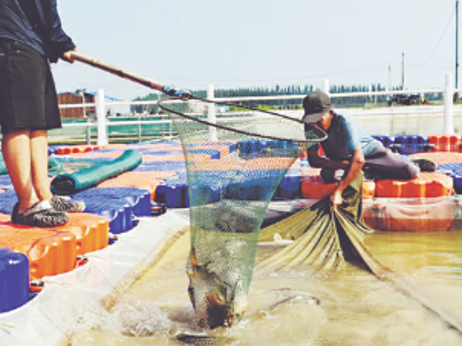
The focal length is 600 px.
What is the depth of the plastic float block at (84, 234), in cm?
362.9
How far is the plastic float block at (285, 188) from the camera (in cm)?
627.7
